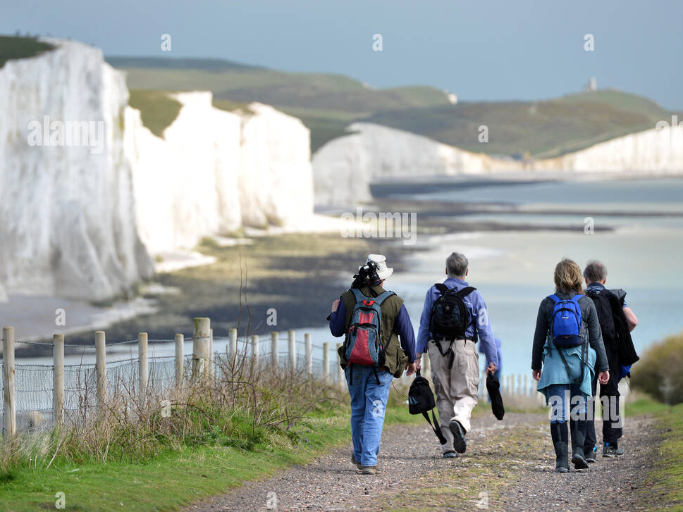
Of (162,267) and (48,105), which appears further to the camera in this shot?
(162,267)

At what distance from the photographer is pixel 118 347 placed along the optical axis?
39558mm

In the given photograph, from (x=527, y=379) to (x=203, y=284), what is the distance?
81.8 ft

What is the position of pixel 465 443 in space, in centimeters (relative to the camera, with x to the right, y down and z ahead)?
(124, 188, 1104)

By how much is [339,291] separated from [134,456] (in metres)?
44.4

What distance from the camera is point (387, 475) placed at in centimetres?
1025

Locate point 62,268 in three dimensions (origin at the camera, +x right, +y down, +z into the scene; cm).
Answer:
(-1171, 53, 4689)

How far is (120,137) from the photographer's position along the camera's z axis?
52236mm

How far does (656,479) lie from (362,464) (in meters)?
2.65

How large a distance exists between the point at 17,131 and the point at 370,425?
127 ft

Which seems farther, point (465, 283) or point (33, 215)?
point (33, 215)

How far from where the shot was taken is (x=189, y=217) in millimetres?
69865

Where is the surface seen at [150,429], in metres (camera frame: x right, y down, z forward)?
(-1.80, 1.64, 10.51)

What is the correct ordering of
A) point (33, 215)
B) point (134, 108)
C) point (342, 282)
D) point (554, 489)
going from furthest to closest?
1. point (134, 108)
2. point (342, 282)
3. point (33, 215)
4. point (554, 489)

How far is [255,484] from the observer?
9665 mm

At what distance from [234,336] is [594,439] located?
452cm

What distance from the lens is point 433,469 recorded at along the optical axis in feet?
34.2

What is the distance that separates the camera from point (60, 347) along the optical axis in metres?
10.6

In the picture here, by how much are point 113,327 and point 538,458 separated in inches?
1335

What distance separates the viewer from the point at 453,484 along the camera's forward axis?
368 inches

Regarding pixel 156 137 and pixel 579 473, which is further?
pixel 156 137

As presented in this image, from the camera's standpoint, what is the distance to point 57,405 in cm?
1050

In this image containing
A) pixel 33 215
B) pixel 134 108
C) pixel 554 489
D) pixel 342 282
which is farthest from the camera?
pixel 134 108
